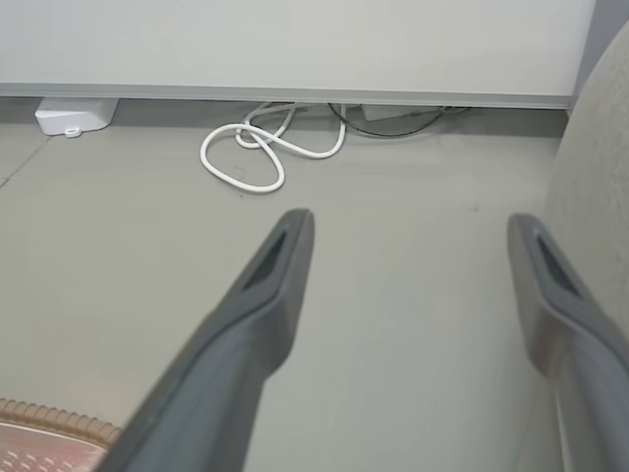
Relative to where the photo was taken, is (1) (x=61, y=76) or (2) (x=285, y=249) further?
(1) (x=61, y=76)

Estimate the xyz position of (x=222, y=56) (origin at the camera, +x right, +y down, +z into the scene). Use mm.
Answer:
(-115, -226, 639)

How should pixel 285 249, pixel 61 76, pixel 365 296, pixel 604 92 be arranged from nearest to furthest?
1. pixel 285 249
2. pixel 604 92
3. pixel 365 296
4. pixel 61 76

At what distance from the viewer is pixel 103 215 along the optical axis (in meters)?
0.65

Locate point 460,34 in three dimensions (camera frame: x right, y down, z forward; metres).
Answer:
(0.168, -0.238, 0.547)

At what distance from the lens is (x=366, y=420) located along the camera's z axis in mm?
428

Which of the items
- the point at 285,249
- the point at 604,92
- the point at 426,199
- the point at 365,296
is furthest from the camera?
the point at 426,199

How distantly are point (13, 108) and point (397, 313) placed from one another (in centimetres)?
71.0

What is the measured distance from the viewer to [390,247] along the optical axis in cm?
55.5

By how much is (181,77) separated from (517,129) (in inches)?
18.37

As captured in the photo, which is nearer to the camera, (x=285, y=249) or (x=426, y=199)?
(x=285, y=249)

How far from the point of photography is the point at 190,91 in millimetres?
690

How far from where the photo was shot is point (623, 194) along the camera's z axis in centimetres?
20.7

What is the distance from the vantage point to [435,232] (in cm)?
55.8

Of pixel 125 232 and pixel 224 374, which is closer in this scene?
pixel 224 374

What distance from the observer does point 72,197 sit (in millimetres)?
680

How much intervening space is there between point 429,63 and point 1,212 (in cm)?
55.7

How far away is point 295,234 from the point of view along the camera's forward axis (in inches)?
3.86

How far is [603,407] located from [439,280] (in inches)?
18.23

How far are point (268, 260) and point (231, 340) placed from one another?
20 millimetres

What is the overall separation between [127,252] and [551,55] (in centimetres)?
54.4

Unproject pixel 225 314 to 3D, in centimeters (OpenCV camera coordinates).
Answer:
(-1.4, 1.2, 8.4)

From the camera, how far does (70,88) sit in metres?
0.73
